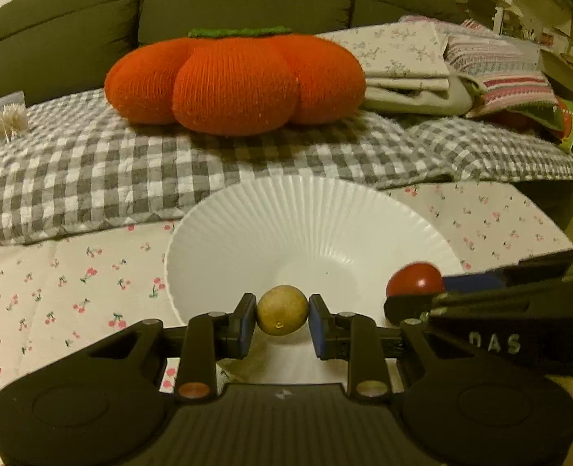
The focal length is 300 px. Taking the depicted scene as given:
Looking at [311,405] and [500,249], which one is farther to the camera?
[500,249]

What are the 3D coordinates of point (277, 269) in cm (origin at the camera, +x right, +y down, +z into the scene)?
(-0.6, 2.7, 22.8)

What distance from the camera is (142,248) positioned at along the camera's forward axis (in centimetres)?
24.3

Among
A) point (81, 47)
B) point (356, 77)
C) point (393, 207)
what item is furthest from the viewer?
point (81, 47)

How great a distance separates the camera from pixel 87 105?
1.526 feet

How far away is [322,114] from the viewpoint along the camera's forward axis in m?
0.31

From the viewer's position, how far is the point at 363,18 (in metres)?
0.68

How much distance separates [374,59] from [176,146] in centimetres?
41.3

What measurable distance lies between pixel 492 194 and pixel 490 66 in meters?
0.35

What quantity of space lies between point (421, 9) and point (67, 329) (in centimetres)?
112.1

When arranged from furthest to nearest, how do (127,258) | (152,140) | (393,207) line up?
(152,140), (393,207), (127,258)

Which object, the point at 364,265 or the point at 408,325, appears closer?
the point at 408,325

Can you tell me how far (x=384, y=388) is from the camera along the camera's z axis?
0.203 feet

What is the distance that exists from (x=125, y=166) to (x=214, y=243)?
0.464 ft

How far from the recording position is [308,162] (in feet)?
1.03

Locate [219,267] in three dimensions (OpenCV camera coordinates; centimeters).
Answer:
(-4.5, 2.3, 20.2)

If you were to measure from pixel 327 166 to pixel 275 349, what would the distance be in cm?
21.3

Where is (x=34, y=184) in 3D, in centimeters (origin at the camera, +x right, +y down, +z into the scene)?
(-26.5, -5.0, 23.4)

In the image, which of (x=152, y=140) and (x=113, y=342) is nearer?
(x=113, y=342)

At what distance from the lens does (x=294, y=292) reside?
0.472 ft

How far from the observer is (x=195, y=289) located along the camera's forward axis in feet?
0.56

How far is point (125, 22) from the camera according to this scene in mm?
548

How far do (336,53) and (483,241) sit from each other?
27.1 cm
